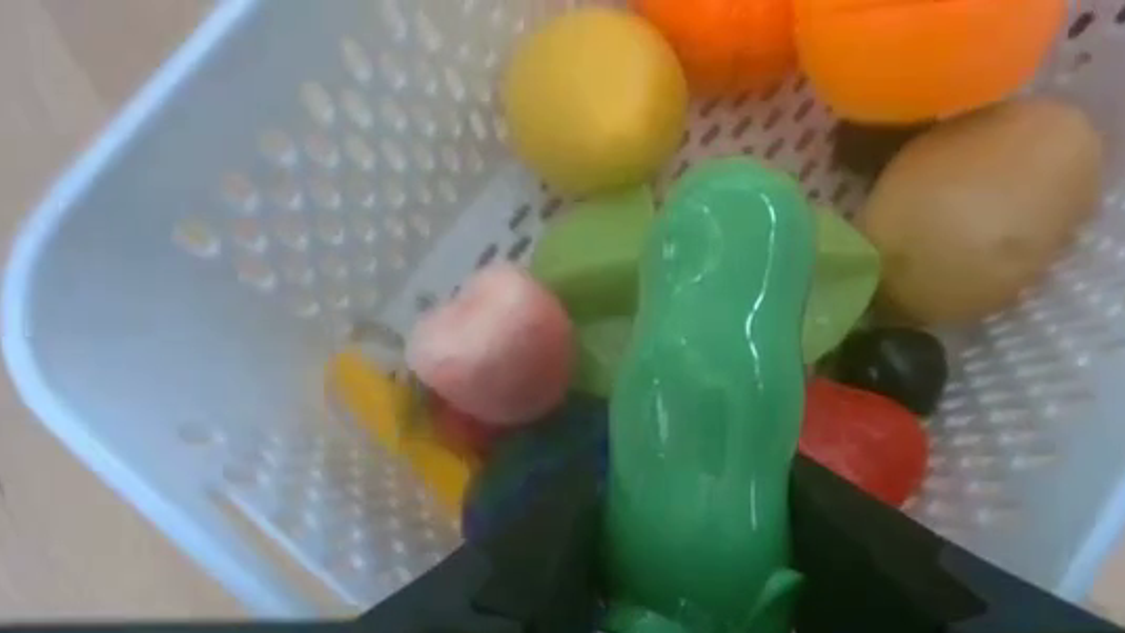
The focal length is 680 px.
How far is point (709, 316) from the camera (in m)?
0.094
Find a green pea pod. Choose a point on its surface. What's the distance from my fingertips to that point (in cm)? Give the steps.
Where the fingertips would meet: pixel (694, 489), depth ≈ 10.9 cm
Green pea pod: pixel (707, 392), depth ≈ 9.1 cm
Ahead = object depth − fingertip depth = 9.1 − 10.9 = -1.8 cm
Right of the fingertips ≈ 0.0 cm
Down from the fingertips ≈ -1.6 cm
Distance = √(ahead² + right² + down²) = √((-1.8)² + 0.0² + (-1.6)²) = 2.4 cm
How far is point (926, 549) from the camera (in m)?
0.070
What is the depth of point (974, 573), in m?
0.065
